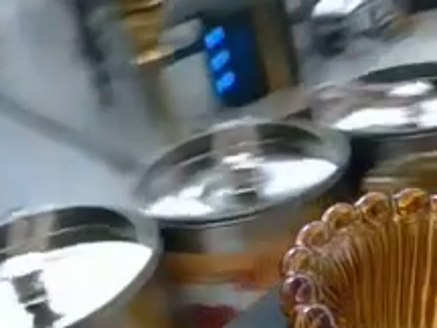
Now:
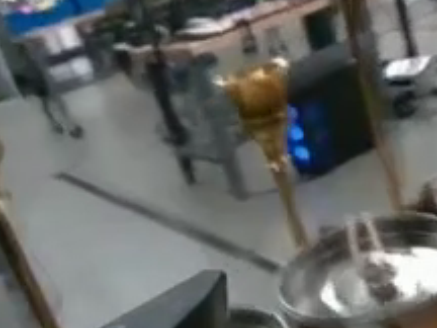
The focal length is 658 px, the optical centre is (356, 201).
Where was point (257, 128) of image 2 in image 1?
[128, 14]
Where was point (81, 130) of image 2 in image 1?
out of view
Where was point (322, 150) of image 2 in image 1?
[246, 79]
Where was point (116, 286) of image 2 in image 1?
[18, 206]
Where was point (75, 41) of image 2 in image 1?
out of view
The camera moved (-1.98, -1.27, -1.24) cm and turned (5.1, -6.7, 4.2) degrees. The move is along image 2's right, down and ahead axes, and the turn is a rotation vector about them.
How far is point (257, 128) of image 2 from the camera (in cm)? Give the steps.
Same point in image 1: (128, 14)
Lens distortion: small
Without the rotation = (128, 14) rotated by (-5.1, 6.7, -4.2) degrees = (205, 94)
Disparity in x = 205 - 257 = -52 px
Pixels from centre = 205 - 356 = -151 px
Depth = (focal length * move right - pixels from centre * move ahead) / disparity = (658 * (-1.98) - (-151) * (-1.24)) / (-52) = (-1302.84 - 187.24) / (-52) = -1490.08 / (-52) = 28.7 cm
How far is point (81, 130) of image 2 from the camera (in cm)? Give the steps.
Same point in image 1: out of view, so can't triangulate
Depth by eye ≈ 518.6 cm
